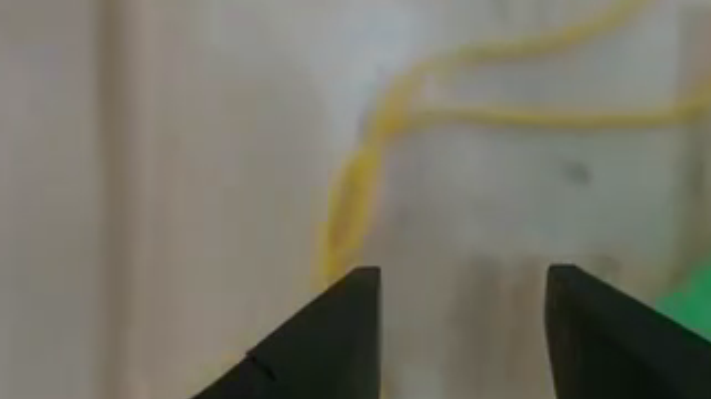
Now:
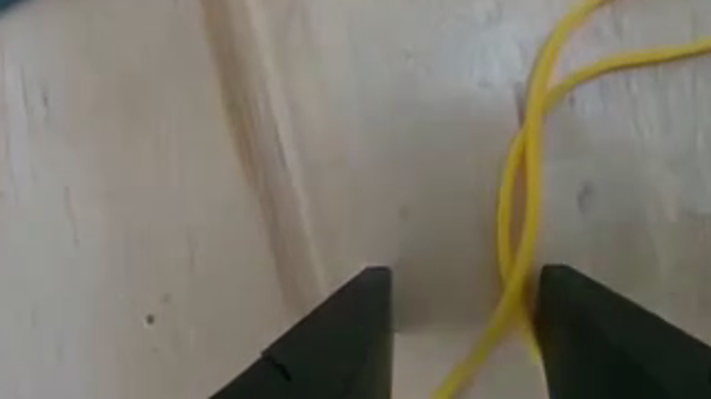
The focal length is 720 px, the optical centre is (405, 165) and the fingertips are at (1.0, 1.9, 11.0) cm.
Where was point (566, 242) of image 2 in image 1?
[380, 253]
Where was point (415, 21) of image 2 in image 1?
[294, 28]
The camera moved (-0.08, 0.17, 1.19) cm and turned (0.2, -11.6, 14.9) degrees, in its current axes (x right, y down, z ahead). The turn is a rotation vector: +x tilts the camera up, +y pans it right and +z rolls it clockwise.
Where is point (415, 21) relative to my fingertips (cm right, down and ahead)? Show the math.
In image 1: (294, 28)
Lens distortion: small
Corrected for the turn = (294, 28) rotated by (-0.2, 11.6, -14.9) degrees = (408, 47)
Parallax in y = 47 - 21 = 26 px
Pixels from centre = 47 - 165 = -118 px
Depth = (focal length * move down - pixels from centre * move ahead) / parallax = (720 * 0.17 - (-118) * 1.19) / 26 = (122.4 - (-140.42)) / 26 = 262.82 / 26 = 10.1 cm
Right of the camera = (x - centre x) * depth / focal length = (415 - 405) * 10.1 / 720 = 0.1 cm
Down from the camera = (y - centre y) * depth / focal length = (21 - 165) * 10.1 / 720 = -2.0 cm
From the fingertips = (right, down, depth) - fingertips = (0.1, -2.0, 10.1) - (1.0, 1.9, 11.0) = (-0.9, -3.9, -0.9) cm
Would closing now pinch that exact spot? no
